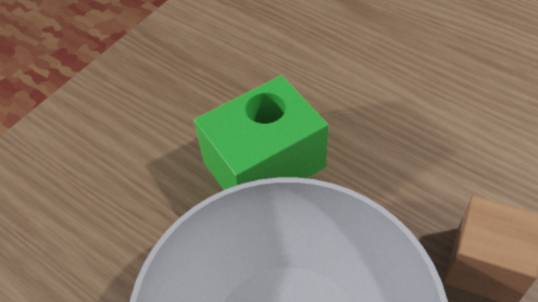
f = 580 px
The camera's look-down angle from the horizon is 53 deg.
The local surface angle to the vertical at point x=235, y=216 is 38 deg.
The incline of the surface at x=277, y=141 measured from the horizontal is 0 deg.
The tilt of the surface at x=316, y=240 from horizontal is 35 deg.
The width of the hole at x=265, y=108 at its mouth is 0.028 meters.
